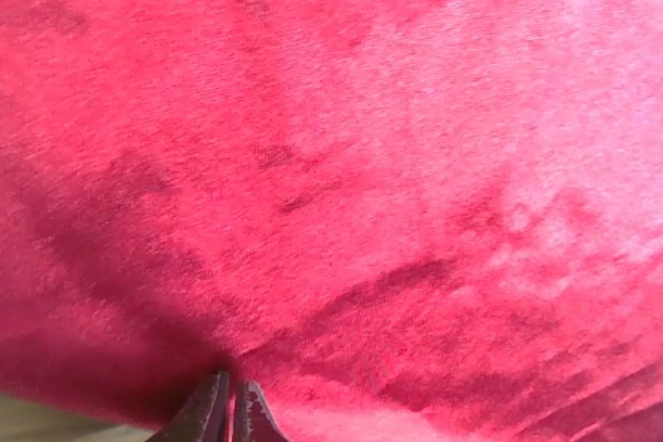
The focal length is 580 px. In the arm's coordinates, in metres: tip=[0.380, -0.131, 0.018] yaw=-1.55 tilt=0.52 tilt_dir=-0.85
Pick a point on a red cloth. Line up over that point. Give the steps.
Red cloth: at (397, 177)
Going straight down, the gripper lands at: (225, 380)
Gap right in the image ≈ 0.047 m
Gap up in the image ≈ 0.049 m
Image right, in the arm's axes = (cos(yaw), sin(yaw)) = (cos(-1.55), sin(-1.55)) = (0.021, -1.000)
Image up, in the arm's axes = (-sin(yaw), cos(yaw)) = (1.000, 0.021)
Move = gap right × image right + gap up × image up = 0.047 × (0.021, -1.000) + 0.049 × (1.000, 0.021) = (0.050, -0.046) m
New position = tip + move = (0.380, -0.131) + (0.050, -0.046) = (0.430, -0.177) m
Length of the move = √(0.050² + (-0.046)²) = 0.068 m
Lined up already (within 0.02 m)? 0.068 ≥ 0.02, so no
